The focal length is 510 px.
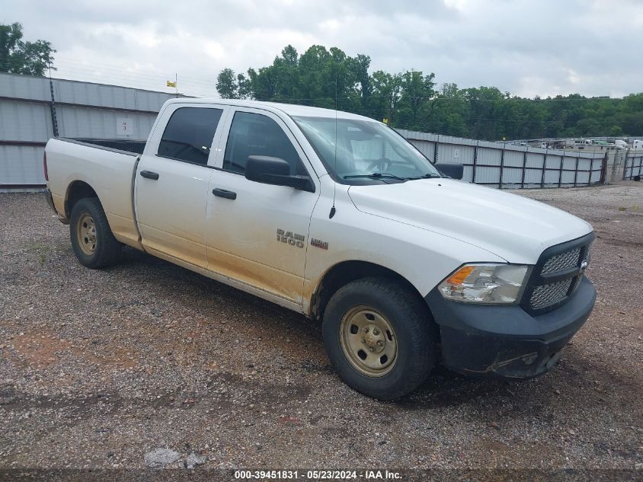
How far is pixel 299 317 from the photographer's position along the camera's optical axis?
16.1ft

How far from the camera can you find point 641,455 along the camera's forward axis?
9.89 feet

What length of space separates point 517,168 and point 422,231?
97.0ft

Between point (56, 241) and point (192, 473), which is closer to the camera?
point (192, 473)

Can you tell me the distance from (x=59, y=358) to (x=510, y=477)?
3.22 meters

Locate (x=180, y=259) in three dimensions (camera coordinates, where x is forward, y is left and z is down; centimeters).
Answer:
(473, 130, 17)

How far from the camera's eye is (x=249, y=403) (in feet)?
11.0

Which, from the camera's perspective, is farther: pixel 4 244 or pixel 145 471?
pixel 4 244

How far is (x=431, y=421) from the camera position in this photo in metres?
3.27

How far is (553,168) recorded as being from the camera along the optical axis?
116 ft

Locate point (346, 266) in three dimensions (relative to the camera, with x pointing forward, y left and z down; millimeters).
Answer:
(3590, -174, 177)

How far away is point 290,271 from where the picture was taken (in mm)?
3799

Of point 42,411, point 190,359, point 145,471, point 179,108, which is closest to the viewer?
point 145,471

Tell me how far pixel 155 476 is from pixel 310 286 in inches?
62.3

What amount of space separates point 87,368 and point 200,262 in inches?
50.0

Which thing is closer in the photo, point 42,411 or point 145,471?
point 145,471

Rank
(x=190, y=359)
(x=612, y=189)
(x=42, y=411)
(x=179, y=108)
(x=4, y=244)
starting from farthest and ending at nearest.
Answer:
1. (x=612, y=189)
2. (x=4, y=244)
3. (x=179, y=108)
4. (x=190, y=359)
5. (x=42, y=411)

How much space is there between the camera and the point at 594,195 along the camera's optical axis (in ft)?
82.0

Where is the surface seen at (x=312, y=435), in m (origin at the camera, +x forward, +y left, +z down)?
(3.04, 0.05, 1.16)

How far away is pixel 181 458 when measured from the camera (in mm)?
2794

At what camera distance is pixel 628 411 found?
11.5ft

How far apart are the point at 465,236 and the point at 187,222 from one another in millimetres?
2497

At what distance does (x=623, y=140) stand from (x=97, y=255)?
8785 centimetres
